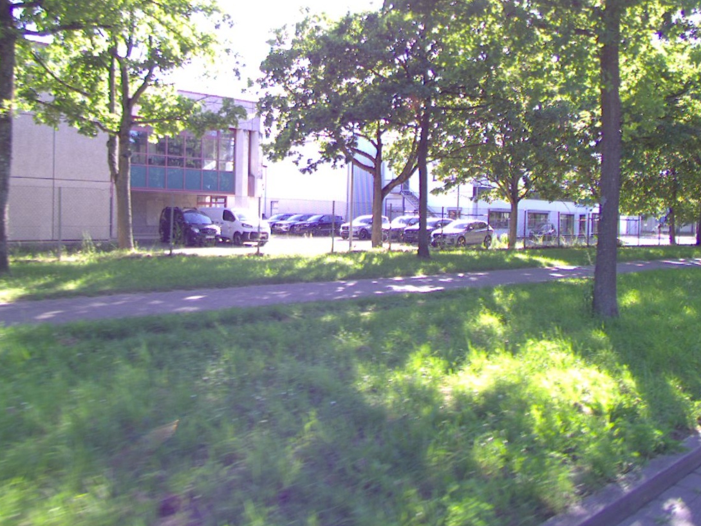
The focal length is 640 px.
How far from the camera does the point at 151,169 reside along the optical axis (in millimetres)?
33066

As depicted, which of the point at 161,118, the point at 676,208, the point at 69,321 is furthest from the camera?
the point at 676,208

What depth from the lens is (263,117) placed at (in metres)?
21.4

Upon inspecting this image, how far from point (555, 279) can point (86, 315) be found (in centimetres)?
1021

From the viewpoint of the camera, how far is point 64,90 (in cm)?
1760

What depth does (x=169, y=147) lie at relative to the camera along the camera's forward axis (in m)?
36.5

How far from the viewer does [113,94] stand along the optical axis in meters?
18.5

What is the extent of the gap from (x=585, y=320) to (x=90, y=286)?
732cm

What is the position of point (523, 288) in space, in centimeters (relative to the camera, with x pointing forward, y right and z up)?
(1192, 304, -42)

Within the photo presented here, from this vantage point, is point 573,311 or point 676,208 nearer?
point 573,311

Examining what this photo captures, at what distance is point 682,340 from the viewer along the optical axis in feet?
24.3

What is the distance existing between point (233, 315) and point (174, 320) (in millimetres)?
820

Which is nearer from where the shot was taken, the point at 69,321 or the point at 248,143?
the point at 69,321

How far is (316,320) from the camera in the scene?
791 centimetres

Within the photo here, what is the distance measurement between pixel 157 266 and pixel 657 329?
8926mm

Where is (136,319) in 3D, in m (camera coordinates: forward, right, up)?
(6.96, -2.39, -0.61)

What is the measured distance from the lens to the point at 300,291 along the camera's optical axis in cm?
1075

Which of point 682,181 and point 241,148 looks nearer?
point 241,148

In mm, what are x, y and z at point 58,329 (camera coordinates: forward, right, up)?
(6476, -3072, -681)

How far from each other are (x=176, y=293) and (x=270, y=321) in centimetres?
277

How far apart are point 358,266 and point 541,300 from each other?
16.0ft

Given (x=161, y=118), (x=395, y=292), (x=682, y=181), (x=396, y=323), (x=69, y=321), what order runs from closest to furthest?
(x=69, y=321) < (x=396, y=323) < (x=395, y=292) < (x=161, y=118) < (x=682, y=181)

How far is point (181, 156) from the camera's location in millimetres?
37215
